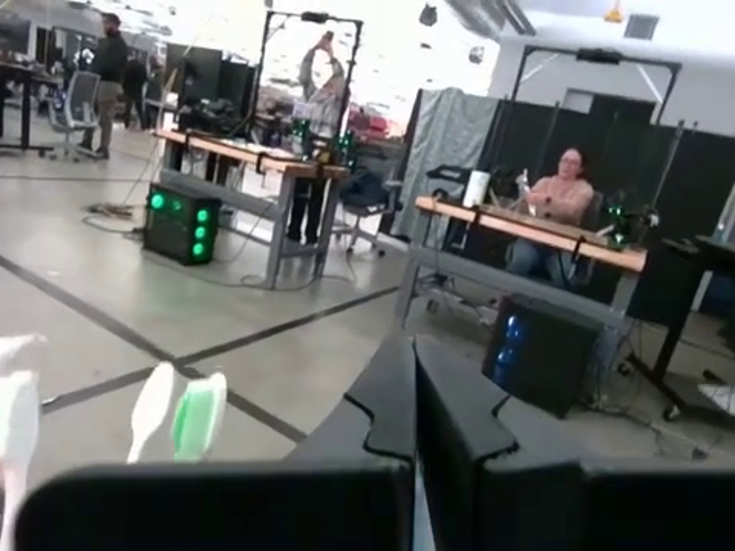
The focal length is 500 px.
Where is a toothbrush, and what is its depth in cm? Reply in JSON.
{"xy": [202, 403], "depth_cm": 19.0}
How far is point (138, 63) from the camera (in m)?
5.17
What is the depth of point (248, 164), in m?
3.24
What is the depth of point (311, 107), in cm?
358.8
